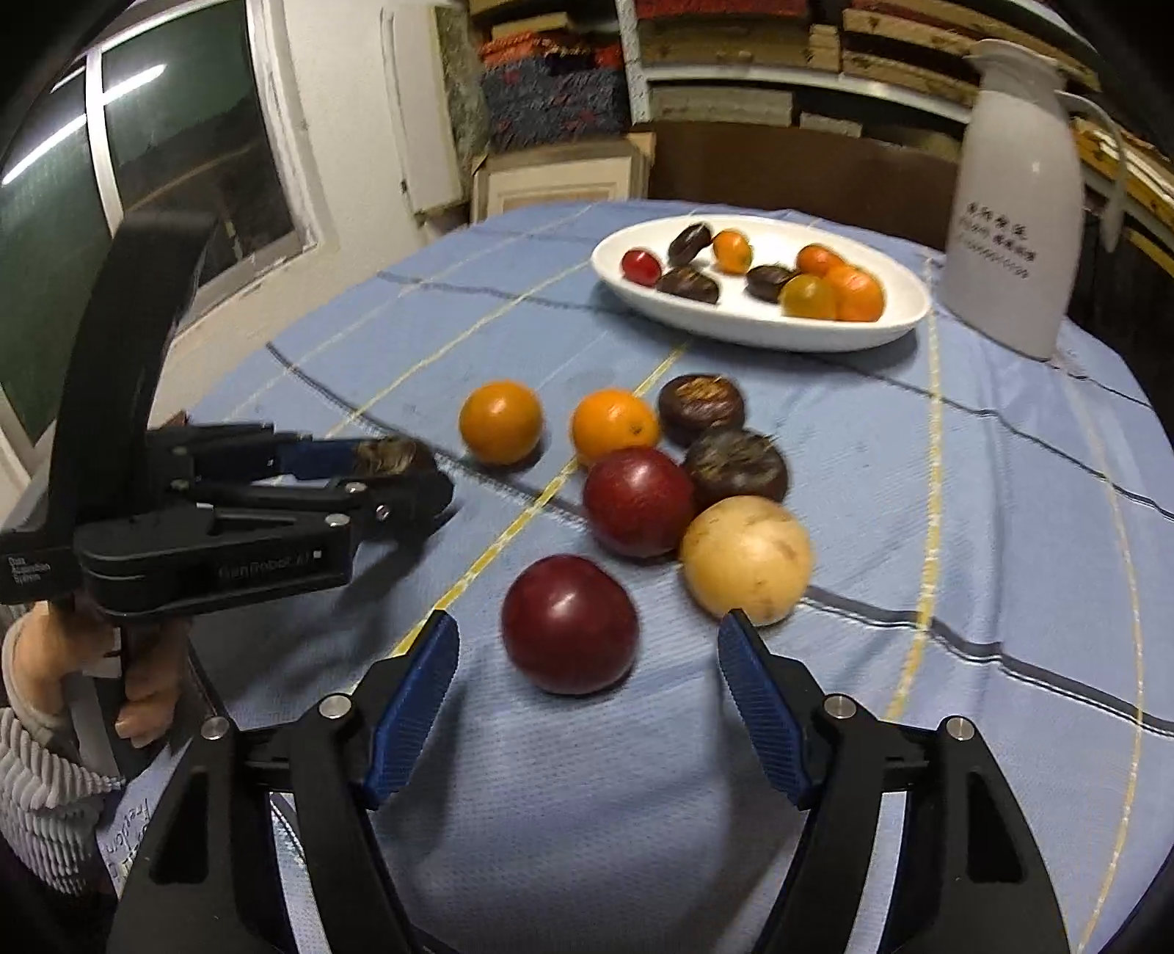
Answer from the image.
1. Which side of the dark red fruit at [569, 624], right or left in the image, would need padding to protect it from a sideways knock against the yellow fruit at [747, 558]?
Right.
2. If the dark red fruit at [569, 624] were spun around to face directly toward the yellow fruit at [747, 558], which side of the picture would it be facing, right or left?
Right.
